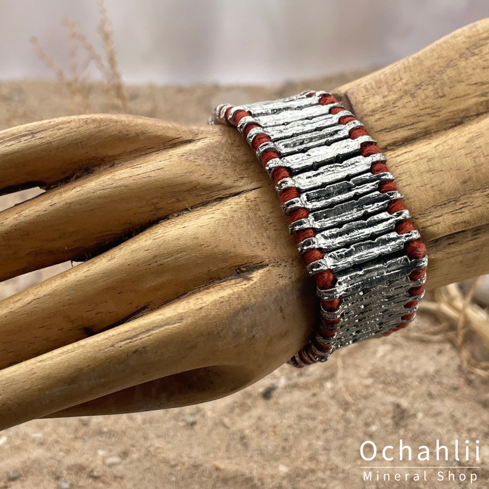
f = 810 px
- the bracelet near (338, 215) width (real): 0.028 meters
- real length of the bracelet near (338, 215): 0.063 meters
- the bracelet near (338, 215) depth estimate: 0.198 meters
